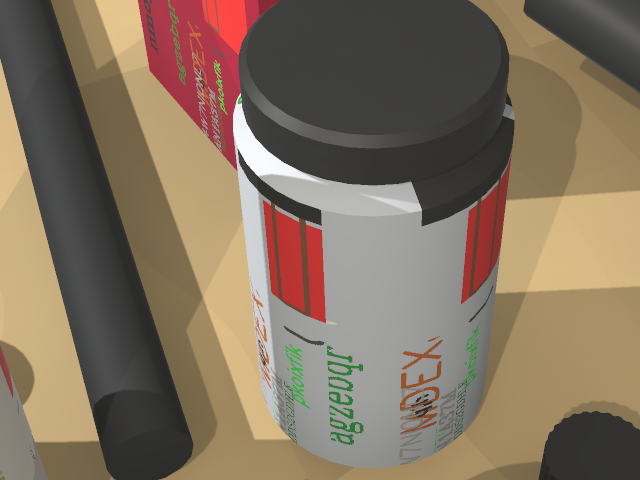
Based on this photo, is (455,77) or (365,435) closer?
(455,77)

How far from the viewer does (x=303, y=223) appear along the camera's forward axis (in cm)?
27.9

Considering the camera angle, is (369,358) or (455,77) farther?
(369,358)

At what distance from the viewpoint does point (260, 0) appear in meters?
0.357

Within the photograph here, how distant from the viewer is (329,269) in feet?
0.943

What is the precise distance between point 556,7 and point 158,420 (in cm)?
15.3

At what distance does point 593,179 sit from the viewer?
431 mm

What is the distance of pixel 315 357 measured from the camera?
1.035ft

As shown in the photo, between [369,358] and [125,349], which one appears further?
[125,349]

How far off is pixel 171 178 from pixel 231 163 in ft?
0.073

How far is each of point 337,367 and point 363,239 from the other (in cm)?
5.0

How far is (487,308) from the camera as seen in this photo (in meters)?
0.323

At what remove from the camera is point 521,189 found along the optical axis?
16.90 inches

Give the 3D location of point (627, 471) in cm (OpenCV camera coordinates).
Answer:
(8.3, 6.2, 33.0)

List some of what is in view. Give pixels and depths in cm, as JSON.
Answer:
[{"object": "jar", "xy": [373, 218], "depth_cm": 27.2}]

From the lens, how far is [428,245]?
0.282 metres

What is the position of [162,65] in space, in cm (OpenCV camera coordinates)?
(-5.9, -6.6, 46.2)

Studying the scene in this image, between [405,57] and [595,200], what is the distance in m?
0.168
